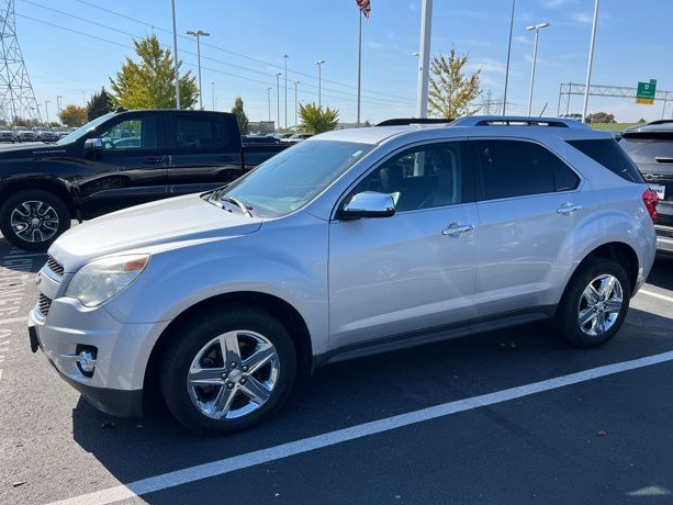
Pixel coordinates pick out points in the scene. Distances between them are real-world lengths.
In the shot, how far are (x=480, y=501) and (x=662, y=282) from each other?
5310 mm

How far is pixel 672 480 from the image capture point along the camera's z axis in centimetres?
288

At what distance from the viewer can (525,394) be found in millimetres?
3838

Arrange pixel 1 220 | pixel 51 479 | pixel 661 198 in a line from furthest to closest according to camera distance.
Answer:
pixel 1 220
pixel 661 198
pixel 51 479

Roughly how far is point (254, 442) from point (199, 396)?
41 centimetres

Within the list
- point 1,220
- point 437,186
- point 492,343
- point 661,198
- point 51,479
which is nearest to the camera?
point 51,479

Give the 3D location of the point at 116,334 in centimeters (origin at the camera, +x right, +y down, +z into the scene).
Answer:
(-113, 42, 289)

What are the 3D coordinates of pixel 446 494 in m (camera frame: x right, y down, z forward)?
(0.54, 1.20, 2.77)

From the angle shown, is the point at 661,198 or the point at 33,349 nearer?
the point at 33,349

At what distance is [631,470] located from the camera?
2.97 metres

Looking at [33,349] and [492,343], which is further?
[492,343]

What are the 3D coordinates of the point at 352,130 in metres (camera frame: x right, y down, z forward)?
(0.13, -0.96, 4.37)

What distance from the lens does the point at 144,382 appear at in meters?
3.07

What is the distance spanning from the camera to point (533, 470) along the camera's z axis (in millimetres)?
2971

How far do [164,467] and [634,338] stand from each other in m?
4.05

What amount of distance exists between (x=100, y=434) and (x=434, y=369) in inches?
92.0

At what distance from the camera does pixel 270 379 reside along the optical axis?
335 cm

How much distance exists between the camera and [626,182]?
4620 mm

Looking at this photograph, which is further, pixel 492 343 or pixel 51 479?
pixel 492 343

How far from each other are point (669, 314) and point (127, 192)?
707 centimetres

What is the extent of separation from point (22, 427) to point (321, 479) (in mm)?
1858

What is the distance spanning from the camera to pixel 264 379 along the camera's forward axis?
3.37m

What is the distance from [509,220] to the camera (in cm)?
400
